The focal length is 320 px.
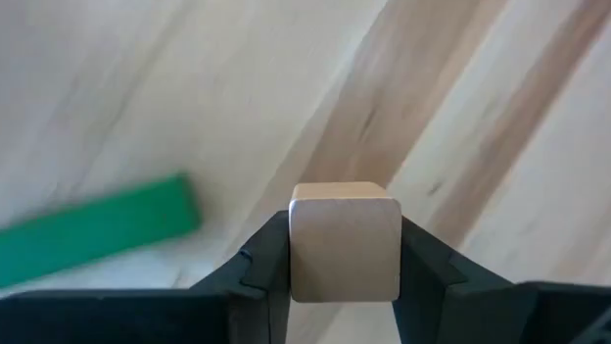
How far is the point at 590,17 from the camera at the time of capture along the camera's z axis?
0.456ft

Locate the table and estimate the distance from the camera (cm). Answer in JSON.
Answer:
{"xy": [485, 111], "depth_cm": 13.8}

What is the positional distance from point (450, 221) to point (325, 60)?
3.51 inches

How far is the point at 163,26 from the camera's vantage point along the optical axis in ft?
0.416

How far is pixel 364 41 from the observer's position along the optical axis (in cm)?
13.3

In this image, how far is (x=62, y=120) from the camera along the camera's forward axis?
0.126 meters

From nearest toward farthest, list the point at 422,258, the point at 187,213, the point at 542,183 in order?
the point at 422,258 < the point at 187,213 < the point at 542,183

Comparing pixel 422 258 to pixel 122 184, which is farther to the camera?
pixel 122 184

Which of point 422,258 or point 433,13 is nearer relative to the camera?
point 422,258

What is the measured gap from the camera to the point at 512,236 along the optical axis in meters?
0.143

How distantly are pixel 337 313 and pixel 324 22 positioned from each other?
0.125 meters

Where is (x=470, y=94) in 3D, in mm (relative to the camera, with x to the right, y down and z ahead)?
(72, -34, 137)

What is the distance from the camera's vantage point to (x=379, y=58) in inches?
5.26

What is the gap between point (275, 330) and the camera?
0.075 metres

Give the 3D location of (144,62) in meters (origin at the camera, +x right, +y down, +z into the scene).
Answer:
(-0.064, -0.044, 0.127)

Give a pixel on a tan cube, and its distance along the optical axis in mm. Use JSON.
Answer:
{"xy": [344, 238], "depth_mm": 81}

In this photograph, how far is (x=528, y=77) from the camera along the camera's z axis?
0.139 m

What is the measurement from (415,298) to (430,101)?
0.299 feet

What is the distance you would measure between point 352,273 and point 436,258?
0.021m
